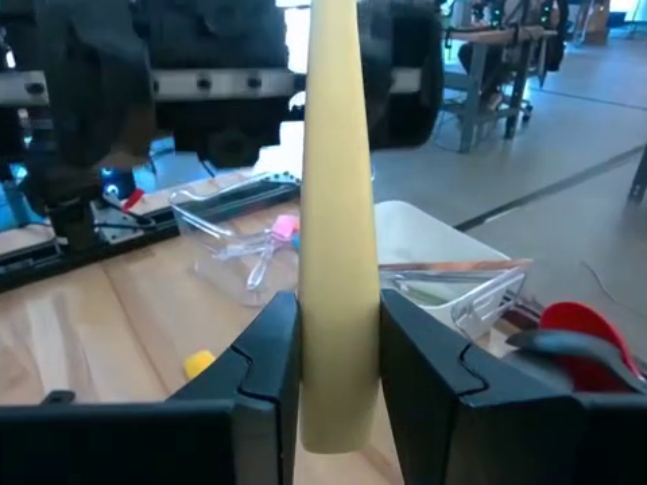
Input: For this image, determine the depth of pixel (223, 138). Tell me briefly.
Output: I'd estimate 18.9 centimetres.
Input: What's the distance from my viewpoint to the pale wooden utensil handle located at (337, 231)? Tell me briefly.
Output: The pale wooden utensil handle located at (337, 231) sits about 9.9 centimetres away.
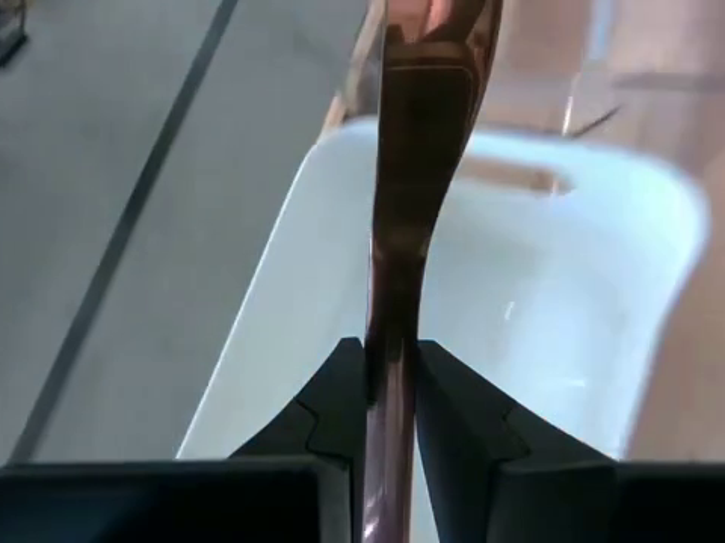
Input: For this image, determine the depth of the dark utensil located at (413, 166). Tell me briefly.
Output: I'd estimate 9.1 centimetres.
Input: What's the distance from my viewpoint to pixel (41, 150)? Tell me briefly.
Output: Pixel (41, 150) sits about 178.6 centimetres away.
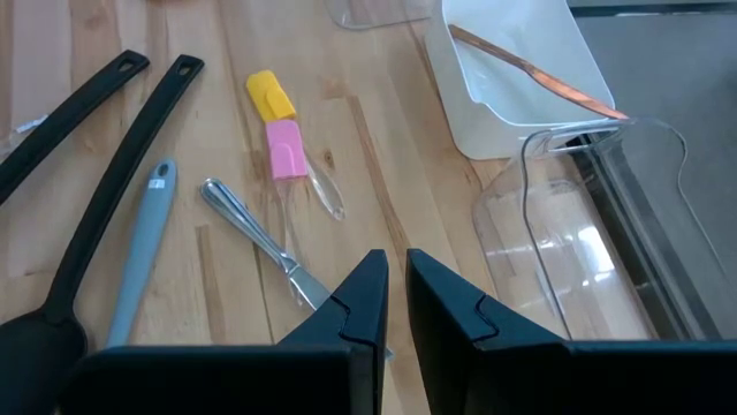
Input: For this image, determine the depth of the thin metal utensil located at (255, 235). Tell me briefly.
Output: I'd estimate 31.6 centimetres.
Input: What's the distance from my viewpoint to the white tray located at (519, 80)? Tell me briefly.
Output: The white tray located at (519, 80) sits about 43.5 centimetres away.
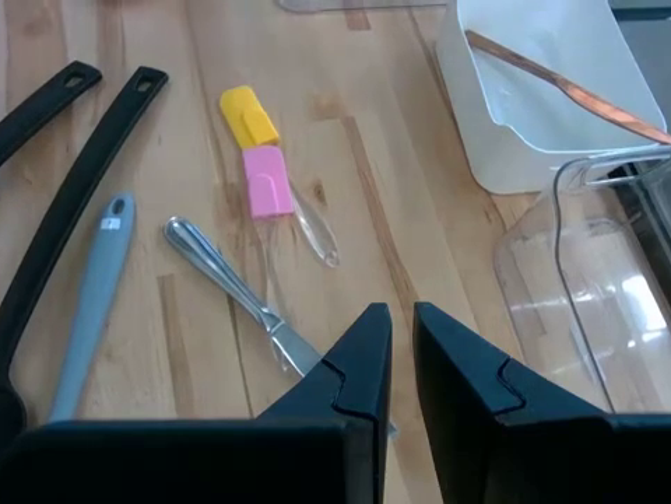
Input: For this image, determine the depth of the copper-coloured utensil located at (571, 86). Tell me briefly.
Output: I'd estimate 37.5 centimetres.
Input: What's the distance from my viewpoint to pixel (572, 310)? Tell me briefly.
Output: Pixel (572, 310) sits about 35.9 centimetres away.
